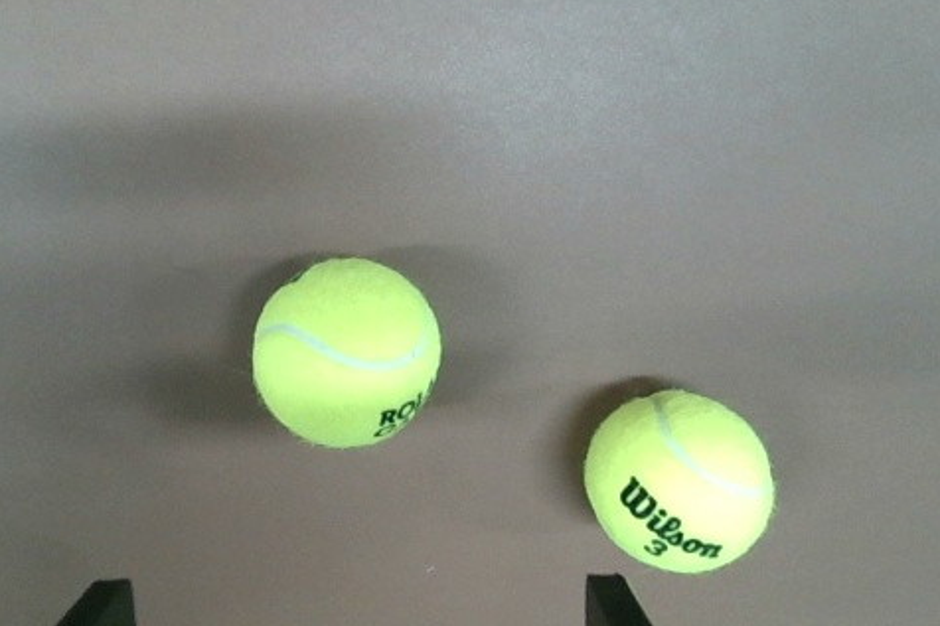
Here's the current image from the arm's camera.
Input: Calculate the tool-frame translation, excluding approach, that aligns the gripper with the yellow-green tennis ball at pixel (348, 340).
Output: 0.009 metres left, 0.041 metres up
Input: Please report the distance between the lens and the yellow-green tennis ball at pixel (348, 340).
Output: 0.247 metres
